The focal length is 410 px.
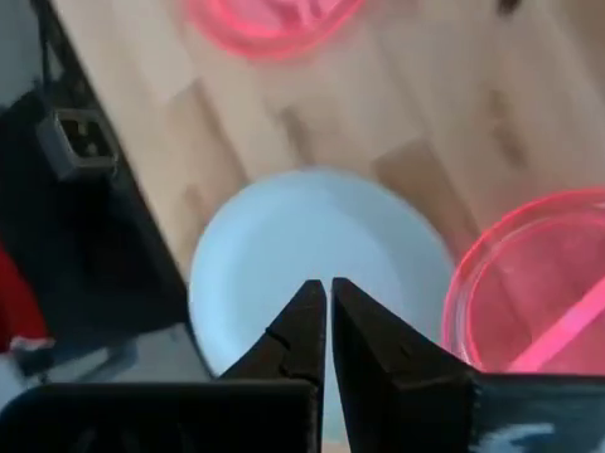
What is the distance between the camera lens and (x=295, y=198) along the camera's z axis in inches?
11.40

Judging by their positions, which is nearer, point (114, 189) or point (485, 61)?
point (485, 61)

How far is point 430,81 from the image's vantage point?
0.263 meters

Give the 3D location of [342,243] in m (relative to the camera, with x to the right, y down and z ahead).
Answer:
(0.028, 0.012, 0.295)

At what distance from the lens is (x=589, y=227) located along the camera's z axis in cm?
24.6

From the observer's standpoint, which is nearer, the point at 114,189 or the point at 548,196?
the point at 548,196

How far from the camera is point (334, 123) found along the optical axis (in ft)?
0.936

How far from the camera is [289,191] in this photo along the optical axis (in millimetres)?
289

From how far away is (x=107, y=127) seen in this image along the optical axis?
34.5 centimetres

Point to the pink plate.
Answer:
(564, 296)

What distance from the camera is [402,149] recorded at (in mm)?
273

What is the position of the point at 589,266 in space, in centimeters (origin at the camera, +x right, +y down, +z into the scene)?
(17.0, 2.4, 24.8)

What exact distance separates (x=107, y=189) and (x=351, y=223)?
0.226m

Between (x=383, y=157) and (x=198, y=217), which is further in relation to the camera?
(x=198, y=217)

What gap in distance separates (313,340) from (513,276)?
232 mm

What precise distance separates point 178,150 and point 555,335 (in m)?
0.297

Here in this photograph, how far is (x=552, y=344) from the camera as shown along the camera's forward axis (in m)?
0.260

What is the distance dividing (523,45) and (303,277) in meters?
0.204
